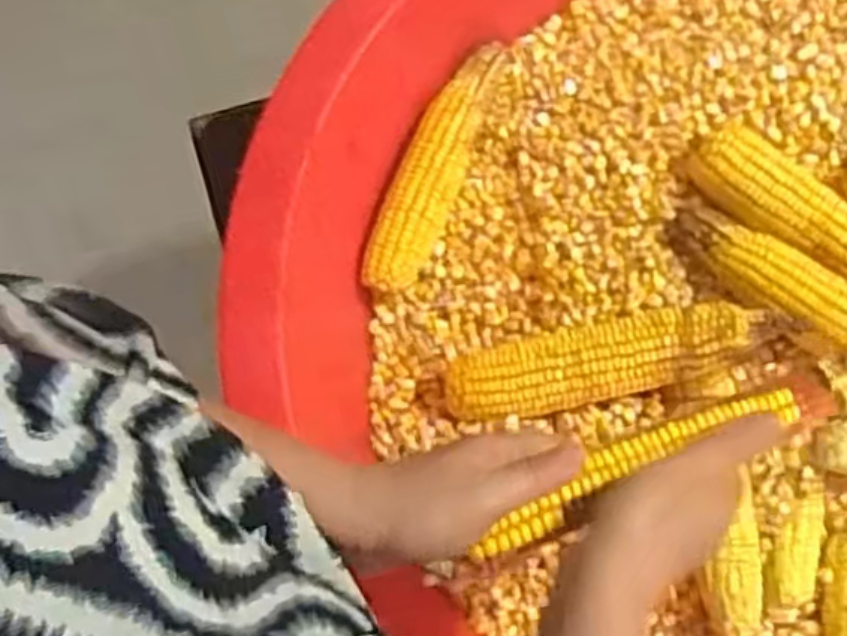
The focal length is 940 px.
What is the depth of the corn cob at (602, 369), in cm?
64.7
